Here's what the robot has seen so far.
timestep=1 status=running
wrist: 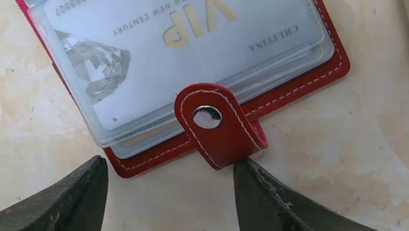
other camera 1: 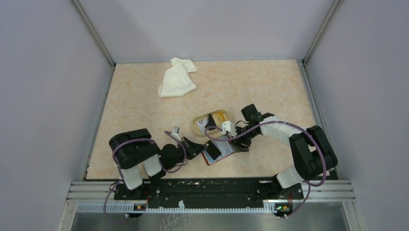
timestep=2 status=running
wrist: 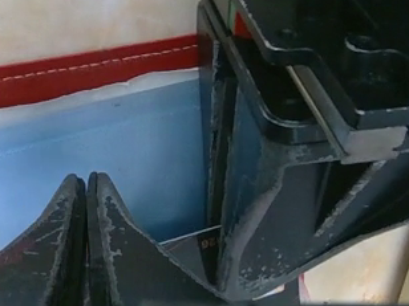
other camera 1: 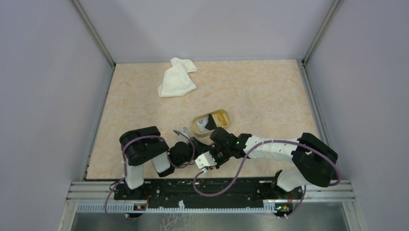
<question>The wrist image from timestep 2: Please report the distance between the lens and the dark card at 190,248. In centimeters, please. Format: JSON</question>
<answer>{"value_cm": 17.4}</answer>
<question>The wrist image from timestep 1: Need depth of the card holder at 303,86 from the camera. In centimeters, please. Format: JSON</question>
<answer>{"value_cm": 13.8}</answer>
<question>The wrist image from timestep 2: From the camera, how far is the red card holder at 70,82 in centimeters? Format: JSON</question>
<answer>{"value_cm": 15.2}</answer>
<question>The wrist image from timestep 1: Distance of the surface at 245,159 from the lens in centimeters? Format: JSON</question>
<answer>{"value_cm": 13.9}</answer>
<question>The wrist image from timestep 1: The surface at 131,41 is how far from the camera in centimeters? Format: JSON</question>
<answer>{"value_cm": 12.9}</answer>
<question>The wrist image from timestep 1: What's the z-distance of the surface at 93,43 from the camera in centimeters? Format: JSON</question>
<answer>{"value_cm": 13.0}</answer>
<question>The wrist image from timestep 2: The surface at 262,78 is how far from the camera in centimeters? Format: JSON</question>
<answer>{"value_cm": 11.2}</answer>
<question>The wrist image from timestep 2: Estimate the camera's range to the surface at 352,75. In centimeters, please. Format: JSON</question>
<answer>{"value_cm": 9.6}</answer>
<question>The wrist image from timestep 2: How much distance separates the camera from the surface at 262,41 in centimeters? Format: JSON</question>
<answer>{"value_cm": 10.3}</answer>
